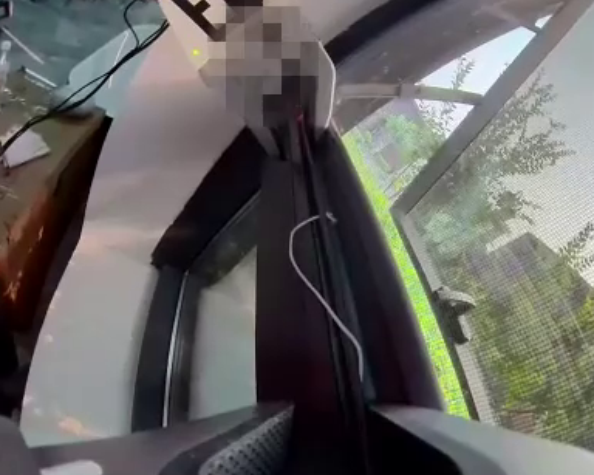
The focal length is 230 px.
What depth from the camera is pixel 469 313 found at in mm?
349

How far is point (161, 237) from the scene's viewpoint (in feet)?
2.267

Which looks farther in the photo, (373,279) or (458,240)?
(458,240)

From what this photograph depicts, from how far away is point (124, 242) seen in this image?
692mm

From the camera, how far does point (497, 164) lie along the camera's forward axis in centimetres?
38.3

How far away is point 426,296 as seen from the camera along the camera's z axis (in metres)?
0.430

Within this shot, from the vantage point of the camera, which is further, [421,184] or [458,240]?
[421,184]

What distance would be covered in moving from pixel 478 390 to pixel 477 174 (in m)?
0.434

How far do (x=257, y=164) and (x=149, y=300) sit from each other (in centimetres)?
56.5

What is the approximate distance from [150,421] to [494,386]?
0.806m

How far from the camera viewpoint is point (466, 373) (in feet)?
0.969

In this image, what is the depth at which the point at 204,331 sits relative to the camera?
0.725 meters

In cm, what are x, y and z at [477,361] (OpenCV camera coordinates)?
(31.1, 20.3, 29.7)

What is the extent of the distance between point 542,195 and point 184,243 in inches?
34.46

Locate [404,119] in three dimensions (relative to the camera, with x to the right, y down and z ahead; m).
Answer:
(0.223, -0.265, 0.473)

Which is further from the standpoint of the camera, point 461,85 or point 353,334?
point 461,85

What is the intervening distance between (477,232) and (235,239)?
600 mm

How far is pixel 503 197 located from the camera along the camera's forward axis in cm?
35.7

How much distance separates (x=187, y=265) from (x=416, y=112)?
2.583 feet

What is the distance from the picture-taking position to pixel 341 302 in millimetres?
116

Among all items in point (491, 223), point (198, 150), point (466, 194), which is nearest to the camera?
point (491, 223)

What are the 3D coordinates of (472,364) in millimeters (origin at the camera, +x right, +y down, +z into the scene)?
(303, 209, 299)

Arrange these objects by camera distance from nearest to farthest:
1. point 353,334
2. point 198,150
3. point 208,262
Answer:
1. point 353,334
2. point 198,150
3. point 208,262
